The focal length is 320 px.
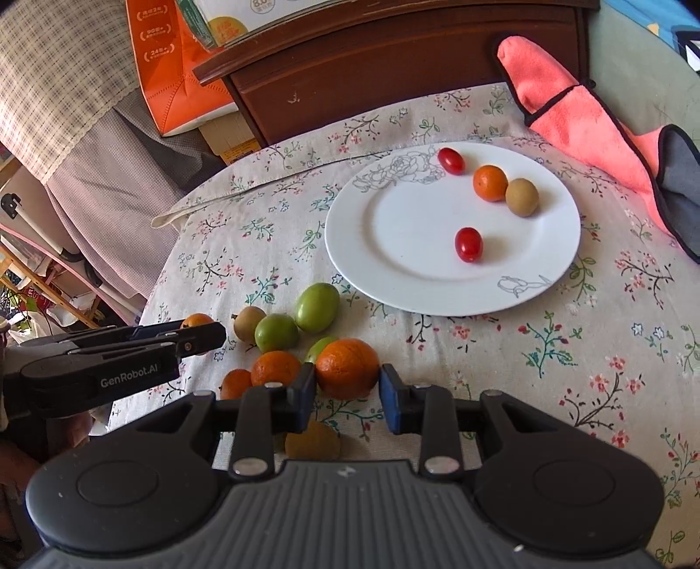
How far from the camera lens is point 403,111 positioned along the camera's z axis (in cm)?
31.6

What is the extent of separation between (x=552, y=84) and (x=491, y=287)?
0.874 ft

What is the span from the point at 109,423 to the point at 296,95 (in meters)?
0.418

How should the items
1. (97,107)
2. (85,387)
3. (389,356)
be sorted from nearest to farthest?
(85,387)
(389,356)
(97,107)

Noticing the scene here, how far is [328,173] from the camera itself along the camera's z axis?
13.76 inches

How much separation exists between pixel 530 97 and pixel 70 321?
114.7 cm

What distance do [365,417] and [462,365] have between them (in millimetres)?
63

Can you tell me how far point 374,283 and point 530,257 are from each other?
0.357 feet

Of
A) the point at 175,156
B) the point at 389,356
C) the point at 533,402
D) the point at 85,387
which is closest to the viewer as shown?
the point at 85,387

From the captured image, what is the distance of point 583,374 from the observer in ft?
0.478

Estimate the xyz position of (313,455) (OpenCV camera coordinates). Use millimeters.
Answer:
(-16, 84, 154)

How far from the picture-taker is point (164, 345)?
141 millimetres

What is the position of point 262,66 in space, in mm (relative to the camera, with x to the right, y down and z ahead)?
(-96, -262, 300)

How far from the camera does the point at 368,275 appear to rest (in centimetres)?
22.0

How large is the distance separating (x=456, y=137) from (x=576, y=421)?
0.305 metres

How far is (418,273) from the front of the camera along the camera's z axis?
21.9 cm

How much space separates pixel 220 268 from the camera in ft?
1.022

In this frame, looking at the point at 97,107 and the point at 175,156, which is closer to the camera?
the point at 97,107

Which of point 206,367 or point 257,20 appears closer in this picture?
point 206,367

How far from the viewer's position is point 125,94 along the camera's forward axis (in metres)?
0.384

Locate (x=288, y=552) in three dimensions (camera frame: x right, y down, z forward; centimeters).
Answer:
(-0.8, 3.8, 3.6)

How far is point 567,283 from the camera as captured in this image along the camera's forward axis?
0.182 meters

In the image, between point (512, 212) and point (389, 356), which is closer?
point (389, 356)
